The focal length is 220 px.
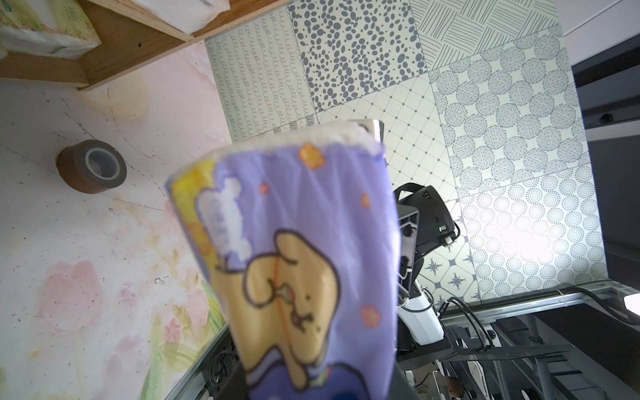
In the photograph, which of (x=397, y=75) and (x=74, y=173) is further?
(x=397, y=75)

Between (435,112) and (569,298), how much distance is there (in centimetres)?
61.8

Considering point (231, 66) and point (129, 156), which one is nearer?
point (129, 156)

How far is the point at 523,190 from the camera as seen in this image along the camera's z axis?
0.629 metres

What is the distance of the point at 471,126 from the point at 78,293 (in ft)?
2.774

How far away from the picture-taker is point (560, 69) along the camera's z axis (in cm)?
58.9

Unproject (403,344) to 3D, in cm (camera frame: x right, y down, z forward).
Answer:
(2.8, 4.5, 7.2)

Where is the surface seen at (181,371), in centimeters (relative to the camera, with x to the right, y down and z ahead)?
(-19.7, 24.2, 32.8)

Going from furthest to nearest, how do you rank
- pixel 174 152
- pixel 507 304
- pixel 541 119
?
1. pixel 507 304
2. pixel 541 119
3. pixel 174 152

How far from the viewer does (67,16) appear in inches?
9.13

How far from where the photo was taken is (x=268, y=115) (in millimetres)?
728

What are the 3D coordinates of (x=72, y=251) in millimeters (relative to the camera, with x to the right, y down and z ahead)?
(-264, 58, 243)

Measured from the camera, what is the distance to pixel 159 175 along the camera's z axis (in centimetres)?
38.2

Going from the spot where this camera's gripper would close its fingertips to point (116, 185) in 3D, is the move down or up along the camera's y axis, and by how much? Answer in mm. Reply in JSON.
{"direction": "up", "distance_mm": 61}

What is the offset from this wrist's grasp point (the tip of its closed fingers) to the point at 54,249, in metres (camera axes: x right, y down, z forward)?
(-0.268, 0.002, 0.134)

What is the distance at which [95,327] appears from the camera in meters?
0.245

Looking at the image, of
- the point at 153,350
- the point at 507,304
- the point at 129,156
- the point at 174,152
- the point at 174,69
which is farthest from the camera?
the point at 507,304

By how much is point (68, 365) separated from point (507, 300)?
93.9 cm

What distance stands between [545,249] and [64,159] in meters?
1.026

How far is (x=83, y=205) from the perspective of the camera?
263mm

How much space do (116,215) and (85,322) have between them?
119mm

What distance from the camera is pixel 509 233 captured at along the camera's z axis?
64.7 cm

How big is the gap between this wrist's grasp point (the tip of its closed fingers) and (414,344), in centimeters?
43.8

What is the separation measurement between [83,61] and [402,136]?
672 mm

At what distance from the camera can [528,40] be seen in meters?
0.595

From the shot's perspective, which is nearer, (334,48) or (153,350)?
(153,350)

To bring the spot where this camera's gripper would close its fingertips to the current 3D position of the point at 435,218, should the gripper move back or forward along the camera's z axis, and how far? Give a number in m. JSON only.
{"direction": "forward", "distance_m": 0.167}
